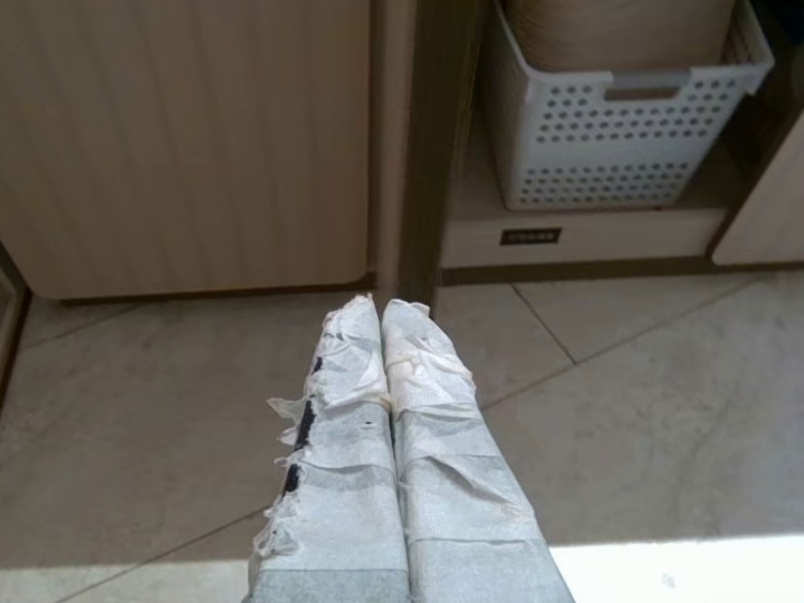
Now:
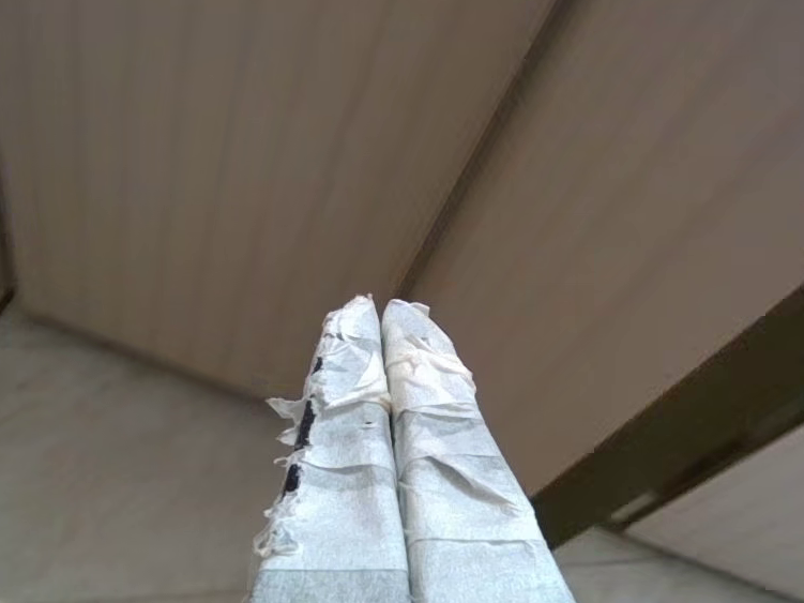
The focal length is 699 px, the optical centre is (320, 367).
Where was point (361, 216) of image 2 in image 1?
[296, 23]
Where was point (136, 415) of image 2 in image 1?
[187, 354]
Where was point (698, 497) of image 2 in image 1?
[771, 182]
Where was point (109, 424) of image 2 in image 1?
[166, 372]
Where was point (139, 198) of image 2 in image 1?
[84, 118]
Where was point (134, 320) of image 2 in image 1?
[143, 262]
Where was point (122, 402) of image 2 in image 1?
[169, 348]
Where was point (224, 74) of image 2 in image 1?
out of view
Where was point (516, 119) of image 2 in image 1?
out of view
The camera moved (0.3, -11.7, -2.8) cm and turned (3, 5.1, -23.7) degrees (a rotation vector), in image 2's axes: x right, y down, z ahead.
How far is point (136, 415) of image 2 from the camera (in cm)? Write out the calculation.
Match in image 1: (187, 354)
Lens distortion: small
Without the rotation = (187, 354) rotated by (-3, -5.1, 23.7) degrees = (133, 323)
Disparity in y = 323 - 415 = -92 px
Pixels from centre = 323 - 367 = -44 px
Depth = (focal length * move down - pixels from centre * move ahead) / disparity = (699 * (-11.7) - (-44) * (-2.8)) / (-92) = (-8178.3 - 123.2) / (-92) = -8301.5 / (-92) = 90.2 cm
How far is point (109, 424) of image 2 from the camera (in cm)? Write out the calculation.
Match in image 1: (166, 372)
Lens distortion: small
Without the rotation = (166, 372) rotated by (-3, -5.1, 23.7) degrees = (105, 331)
Disparity in y = 331 - 424 = -93 px
Pixels from centre = 331 - 367 = -36 px
Depth = (focal length * move down - pixels from centre * move ahead) / disparity = (699 * (-11.7) - (-36) * (-2.8)) / (-93) = (-8178.3 - 100.8) / (-93) = -8279.1 / (-93) = 89.0 cm
